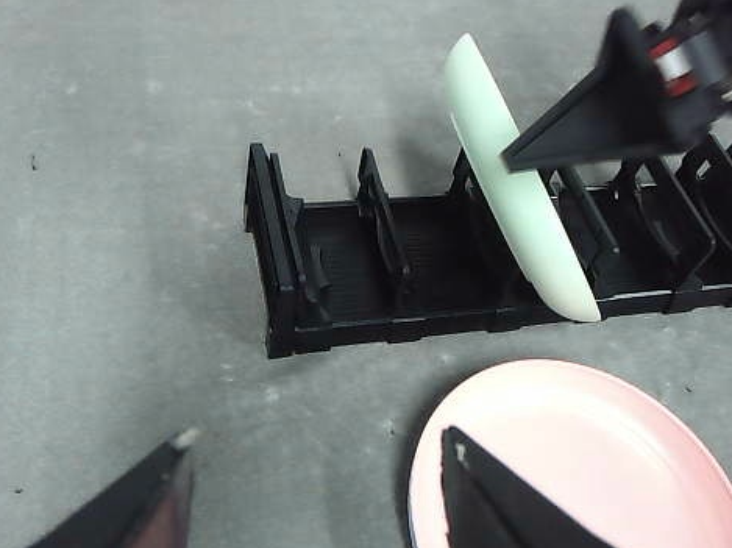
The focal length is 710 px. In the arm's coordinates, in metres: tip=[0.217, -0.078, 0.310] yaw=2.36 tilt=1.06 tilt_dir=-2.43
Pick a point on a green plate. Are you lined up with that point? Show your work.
Green plate: at (517, 219)
Spot straight below the gripper: below the image
Error right in the image ≈ 0.123 m
Error up in the image ≈ 0.211 m
Image right, in the arm's axes = (cos(yaw), sin(yaw)) = (cos(2.36), sin(2.36)) = (-0.710, 0.704)
Image up, in the arm's axes = (-sin(yaw), cos(yaw)) = (-0.704, -0.710)
Move = error right × image right + error up × image up = 0.123 × (-0.710, 0.704) + 0.211 × (-0.704, -0.710) = (-0.236, -0.063) m
Target = tip + move = (0.217, -0.078) + (-0.236, -0.063) = (-0.019, -0.141) m
Distance to move = √((-0.236)² + (-0.063)²) = 0.244 m
Lined up (within 0.02 m)? 0.244 ≥ 0.02, so no
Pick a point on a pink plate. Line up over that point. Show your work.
Pink plate: at (587, 486)
Spot straight below the gripper: below the image
Error right in the image ≈ 0.199 m
Error up in the image ≈ 0.126 m
Image right, in the arm's axes = (cos(yaw), sin(yaw)) = (cos(2.36), sin(2.36)) = (-0.710, 0.704)
Image up, in the arm's axes = (-sin(yaw), cos(yaw)) = (-0.704, -0.710)
Move = error right × image right + error up × image up = 0.199 × (-0.710, 0.704) + 0.126 × (-0.704, -0.710) = (-0.230, 0.051) m
Target = tip + move = (0.217, -0.078) + (-0.230, 0.051) = (-0.013, -0.027) m
Distance to move = √((-0.230)² + 0.051²) = 0.236 m
Lined up to begin with (within 0.02 m)? 0.236 ≥ 0.02, so no
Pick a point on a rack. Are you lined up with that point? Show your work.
Rack: at (339, 275)
Spot straight below the gripper: below the image
Error right in the image ≈ 0.046 m
Error up in the image ≈ 0.264 m
Image right, in the arm's axes = (cos(yaw), sin(yaw)) = (cos(2.36), sin(2.36)) = (-0.710, 0.704)
Image up, in the arm's axes = (-sin(yaw), cos(yaw)) = (-0.704, -0.710)
Move = error right × image right + error up × image up = 0.046 × (-0.710, 0.704) + 0.264 × (-0.704, -0.710) = (-0.219, -0.155) m
Target = tip + move = (0.217, -0.078) + (-0.219, -0.155) = (-0.002, -0.233) m
Distance to move = √((-0.219)² + (-0.155)²) = 0.268 m
Lined up (within 0.02 m)? 0.268 ≥ 0.02, so no
